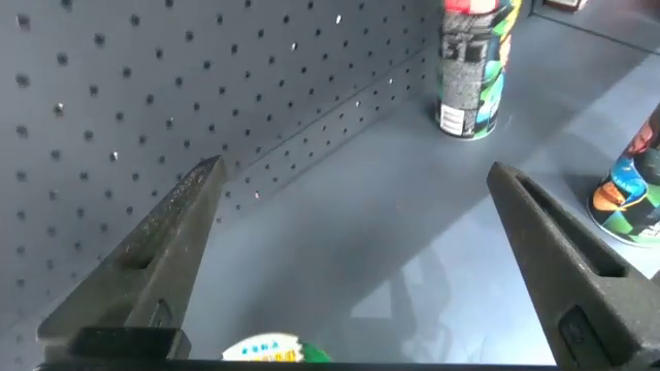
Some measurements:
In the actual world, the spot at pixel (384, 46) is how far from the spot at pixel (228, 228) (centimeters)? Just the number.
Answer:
25.6
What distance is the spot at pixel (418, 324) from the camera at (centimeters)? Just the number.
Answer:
27.1
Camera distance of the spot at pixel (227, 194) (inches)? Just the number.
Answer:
13.8
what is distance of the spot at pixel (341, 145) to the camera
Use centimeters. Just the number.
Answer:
40.5
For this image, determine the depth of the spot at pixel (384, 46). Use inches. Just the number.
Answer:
13.8
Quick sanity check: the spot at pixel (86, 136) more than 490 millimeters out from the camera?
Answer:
no
